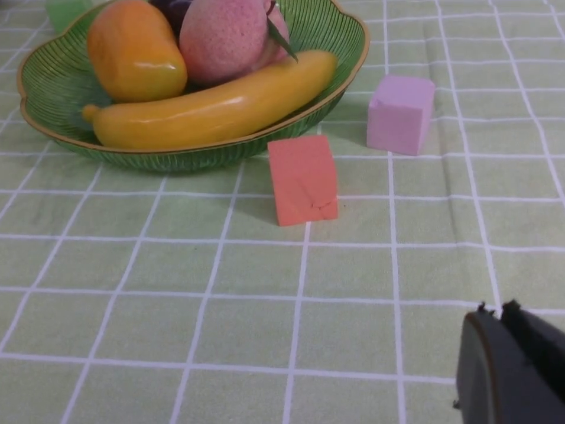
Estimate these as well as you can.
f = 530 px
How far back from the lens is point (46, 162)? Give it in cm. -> Looks like 38 centimeters.
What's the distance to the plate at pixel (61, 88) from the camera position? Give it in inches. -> That's 16 inches.
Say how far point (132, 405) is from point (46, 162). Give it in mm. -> Estimated: 208 millimeters.
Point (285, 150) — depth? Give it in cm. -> 31 centimeters or so.
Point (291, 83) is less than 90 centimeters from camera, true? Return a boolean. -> true
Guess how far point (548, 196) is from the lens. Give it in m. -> About 0.31 meters.
